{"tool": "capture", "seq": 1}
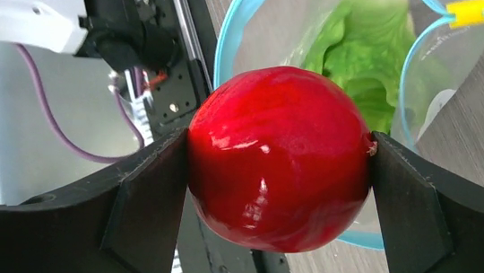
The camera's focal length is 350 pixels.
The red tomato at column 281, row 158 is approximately 6.6cm in width.
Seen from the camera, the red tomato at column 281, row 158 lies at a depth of 11.2cm.
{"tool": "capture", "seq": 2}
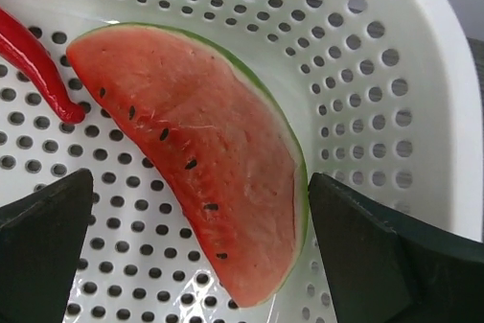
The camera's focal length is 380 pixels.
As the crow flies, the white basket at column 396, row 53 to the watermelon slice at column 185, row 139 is 9.0cm.
